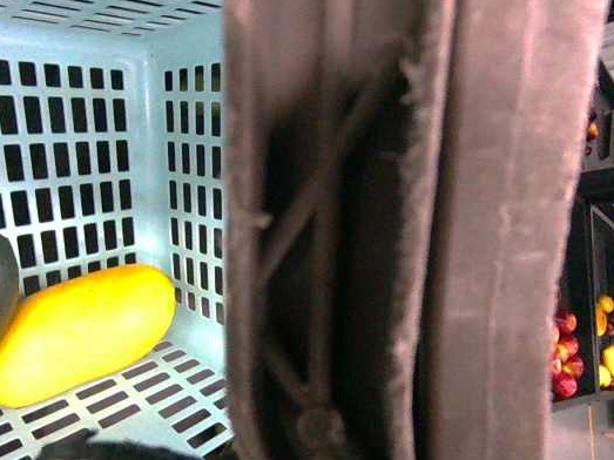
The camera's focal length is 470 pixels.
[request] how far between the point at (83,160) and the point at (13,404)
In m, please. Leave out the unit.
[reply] 0.150
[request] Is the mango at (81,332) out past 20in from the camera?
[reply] no
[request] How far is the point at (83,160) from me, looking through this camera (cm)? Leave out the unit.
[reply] 30.1
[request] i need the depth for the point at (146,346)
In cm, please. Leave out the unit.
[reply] 30.2
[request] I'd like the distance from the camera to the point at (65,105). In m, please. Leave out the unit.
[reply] 0.283
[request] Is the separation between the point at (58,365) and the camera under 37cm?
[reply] yes
